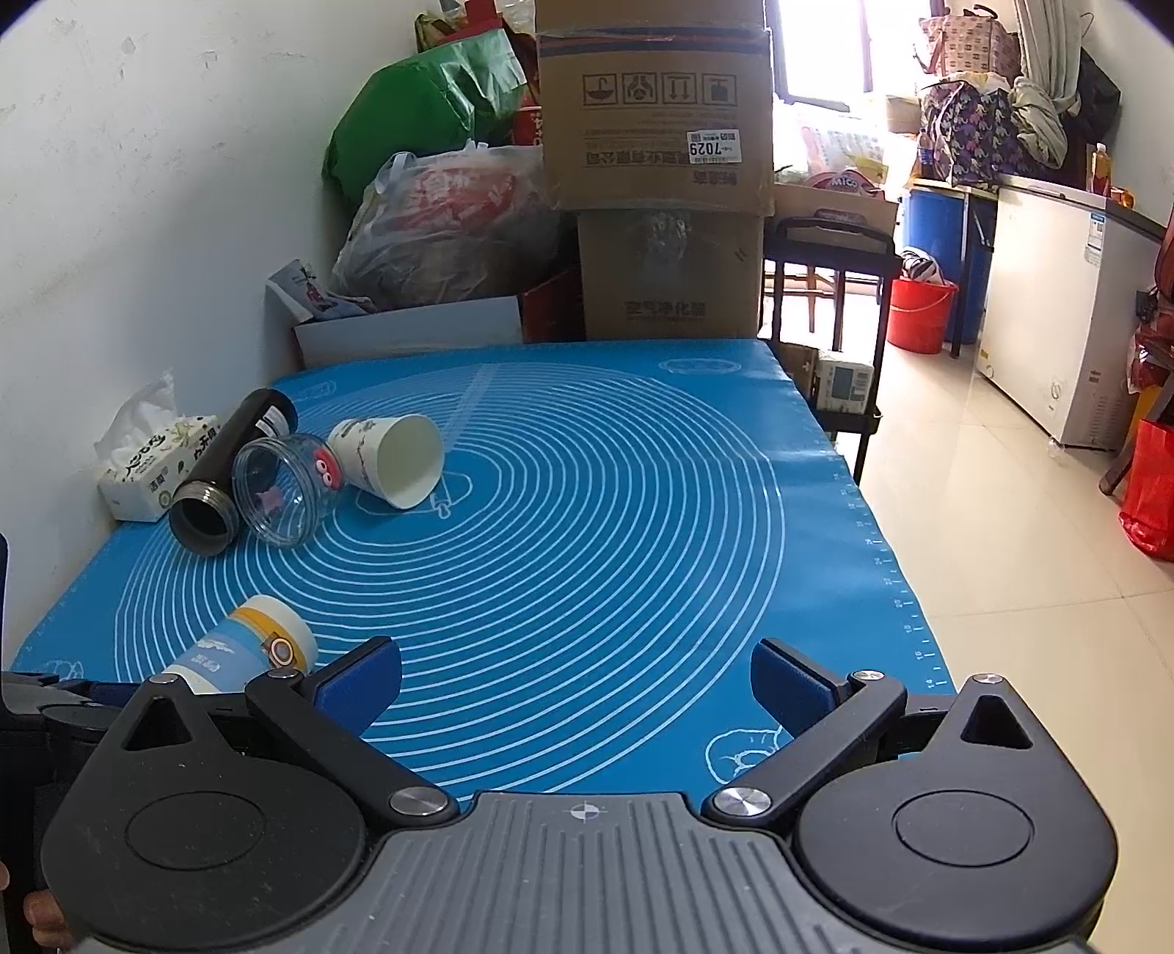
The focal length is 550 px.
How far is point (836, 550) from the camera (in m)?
0.33
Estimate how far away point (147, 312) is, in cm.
44.3
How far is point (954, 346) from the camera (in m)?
1.91
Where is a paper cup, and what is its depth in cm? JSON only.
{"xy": [393, 459], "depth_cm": 37.7}
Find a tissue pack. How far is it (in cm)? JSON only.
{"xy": [136, 492], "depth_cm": 39.2}
